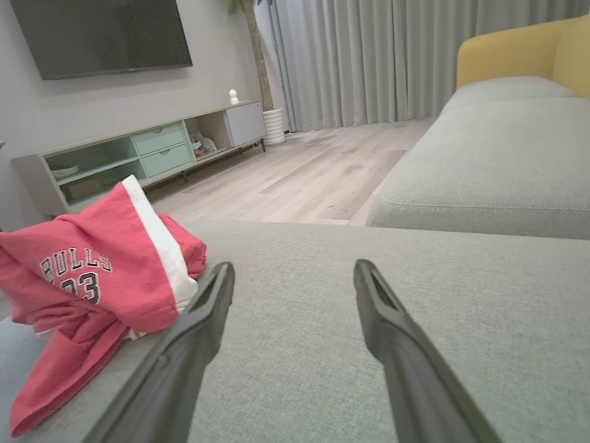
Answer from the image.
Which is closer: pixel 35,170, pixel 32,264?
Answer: Pixel 32,264.
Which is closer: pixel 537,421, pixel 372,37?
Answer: Pixel 537,421.
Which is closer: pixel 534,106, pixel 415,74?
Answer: Pixel 534,106.
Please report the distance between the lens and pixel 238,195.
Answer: 1.94 m.
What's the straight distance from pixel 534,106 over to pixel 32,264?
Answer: 1.36 m.
